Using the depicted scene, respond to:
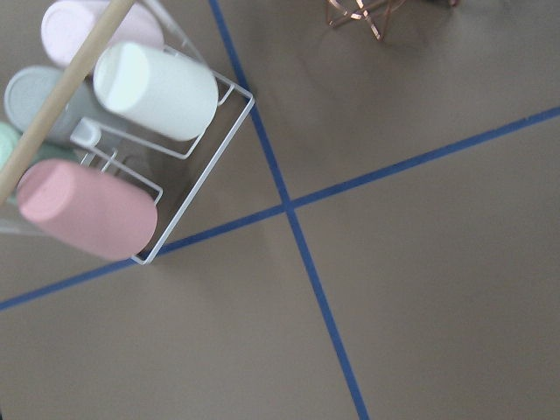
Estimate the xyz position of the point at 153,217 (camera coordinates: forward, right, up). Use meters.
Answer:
(0.390, -0.121, -0.005)

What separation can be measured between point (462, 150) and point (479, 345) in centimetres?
20.0

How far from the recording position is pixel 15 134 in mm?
315

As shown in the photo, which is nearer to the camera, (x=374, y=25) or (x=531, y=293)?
(x=531, y=293)

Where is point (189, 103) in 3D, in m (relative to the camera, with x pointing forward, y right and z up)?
(0.342, -0.076, 0.091)

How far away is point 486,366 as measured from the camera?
1.330ft

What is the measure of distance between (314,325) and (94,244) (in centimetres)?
23.0

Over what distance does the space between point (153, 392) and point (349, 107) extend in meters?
0.376

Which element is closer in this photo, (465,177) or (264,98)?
(465,177)

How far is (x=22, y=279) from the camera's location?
470 millimetres

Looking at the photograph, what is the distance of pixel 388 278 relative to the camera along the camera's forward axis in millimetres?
423

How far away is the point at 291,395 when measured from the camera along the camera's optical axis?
0.425 m

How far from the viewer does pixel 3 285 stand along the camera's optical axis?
18.60 inches

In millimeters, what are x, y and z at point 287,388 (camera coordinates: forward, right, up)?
(426, 7, -184)

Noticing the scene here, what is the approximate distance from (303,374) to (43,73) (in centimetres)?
36.6

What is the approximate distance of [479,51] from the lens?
432 mm

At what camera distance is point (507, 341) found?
0.405m

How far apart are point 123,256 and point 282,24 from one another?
305 mm

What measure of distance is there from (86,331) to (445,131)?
0.450 metres

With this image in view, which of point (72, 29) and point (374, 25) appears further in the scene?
point (374, 25)

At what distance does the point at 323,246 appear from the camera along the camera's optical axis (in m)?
0.434
